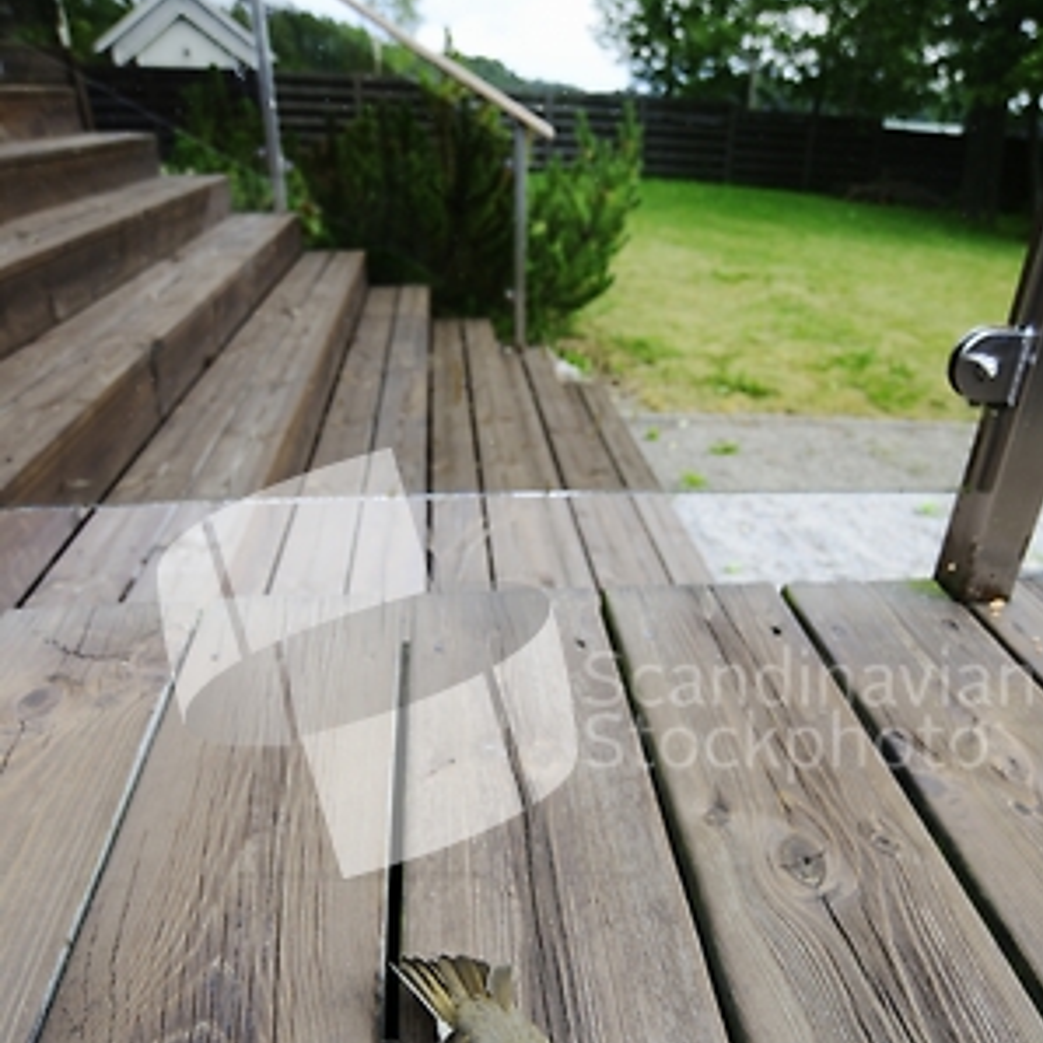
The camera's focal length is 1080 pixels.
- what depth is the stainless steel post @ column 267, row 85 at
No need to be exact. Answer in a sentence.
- Looking through the camera, the stainless steel post @ column 267, row 85 is about 121 inches away.
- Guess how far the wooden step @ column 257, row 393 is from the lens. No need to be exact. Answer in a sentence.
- The z-distance from the camera to the wooden step @ column 257, row 393 is 98 inches.
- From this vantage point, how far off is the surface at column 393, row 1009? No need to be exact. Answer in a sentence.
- The photo places the surface at column 393, row 1009 at a depth of 35 inches.
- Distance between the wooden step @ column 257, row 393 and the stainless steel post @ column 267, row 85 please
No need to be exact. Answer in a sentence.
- The straight-line distance between the wooden step @ column 257, row 393 and the stainless steel post @ column 267, row 85 is 46 inches.
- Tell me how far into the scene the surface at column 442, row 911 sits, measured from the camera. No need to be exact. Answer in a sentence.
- From where the picture was taken, the surface at column 442, row 911 is about 38 inches away.
